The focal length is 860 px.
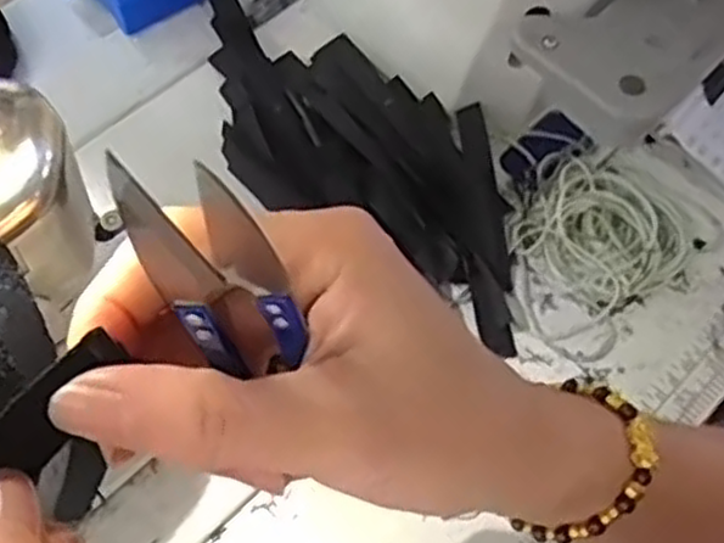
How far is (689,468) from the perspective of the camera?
11.07 inches

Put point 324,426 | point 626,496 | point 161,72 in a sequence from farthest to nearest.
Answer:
1. point 161,72
2. point 626,496
3. point 324,426

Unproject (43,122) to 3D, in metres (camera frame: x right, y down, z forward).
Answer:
(-0.083, -0.039, 0.221)

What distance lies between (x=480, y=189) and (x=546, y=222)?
36 mm

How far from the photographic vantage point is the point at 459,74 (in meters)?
0.415

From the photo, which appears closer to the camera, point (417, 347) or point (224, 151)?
point (417, 347)

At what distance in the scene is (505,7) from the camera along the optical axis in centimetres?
37.5

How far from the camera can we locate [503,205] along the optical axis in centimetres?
42.7

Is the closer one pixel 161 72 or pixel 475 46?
pixel 475 46

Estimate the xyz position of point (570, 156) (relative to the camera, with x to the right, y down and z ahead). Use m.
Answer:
(0.106, -0.059, 0.441)

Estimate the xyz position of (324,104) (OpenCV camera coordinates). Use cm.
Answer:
(-1.9, -8.2, 42.2)

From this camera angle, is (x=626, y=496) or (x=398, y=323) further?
(x=626, y=496)

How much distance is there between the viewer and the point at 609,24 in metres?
0.366

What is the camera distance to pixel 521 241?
41.9 centimetres

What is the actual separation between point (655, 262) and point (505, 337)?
8.4 cm

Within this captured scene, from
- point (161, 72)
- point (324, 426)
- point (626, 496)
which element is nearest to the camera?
point (324, 426)

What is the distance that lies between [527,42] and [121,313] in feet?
0.788

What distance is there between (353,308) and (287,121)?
0.249m

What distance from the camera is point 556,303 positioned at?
40.9 centimetres

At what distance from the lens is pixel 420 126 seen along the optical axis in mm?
430

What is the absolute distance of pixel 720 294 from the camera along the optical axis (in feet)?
1.361

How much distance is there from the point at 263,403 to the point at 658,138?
33.5 centimetres

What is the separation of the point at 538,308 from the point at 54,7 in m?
0.323
